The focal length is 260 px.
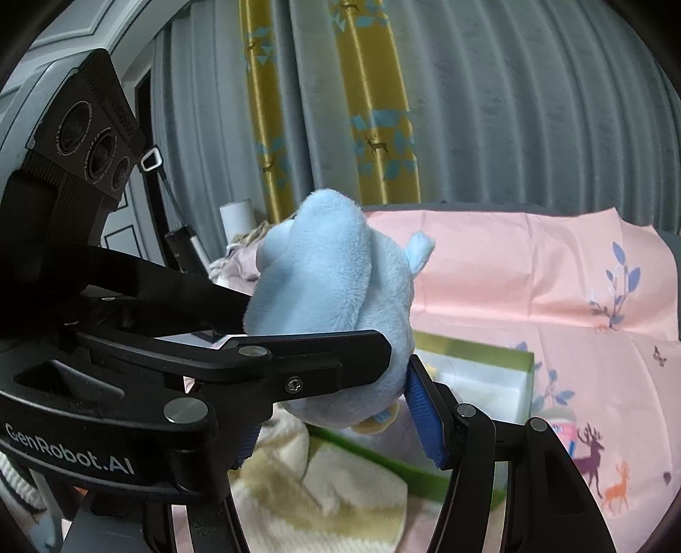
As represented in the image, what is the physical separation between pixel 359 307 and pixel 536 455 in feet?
0.265

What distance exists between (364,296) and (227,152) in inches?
55.74

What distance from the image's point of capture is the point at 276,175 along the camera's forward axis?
3.607ft

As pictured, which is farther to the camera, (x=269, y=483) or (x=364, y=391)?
(x=269, y=483)

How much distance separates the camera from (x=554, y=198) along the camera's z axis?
2.205 ft

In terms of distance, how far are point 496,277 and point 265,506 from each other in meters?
0.541

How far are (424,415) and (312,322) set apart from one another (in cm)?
5.2

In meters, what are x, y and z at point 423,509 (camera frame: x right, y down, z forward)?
(0.087, 0.222, 0.187)

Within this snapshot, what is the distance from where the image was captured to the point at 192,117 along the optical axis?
3.710ft

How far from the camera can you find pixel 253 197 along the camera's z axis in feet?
4.034

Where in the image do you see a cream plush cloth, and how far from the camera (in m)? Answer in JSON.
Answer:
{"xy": [332, 489], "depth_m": 0.183}

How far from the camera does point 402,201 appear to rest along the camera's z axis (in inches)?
37.21

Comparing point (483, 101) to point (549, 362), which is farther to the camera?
point (483, 101)

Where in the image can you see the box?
(528, 379)

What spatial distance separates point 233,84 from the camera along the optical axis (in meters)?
0.970

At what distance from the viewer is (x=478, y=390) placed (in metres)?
0.316

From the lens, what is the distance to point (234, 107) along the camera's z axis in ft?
3.392

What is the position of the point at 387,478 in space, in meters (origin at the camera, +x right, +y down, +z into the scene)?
(0.044, 0.168, 0.189)
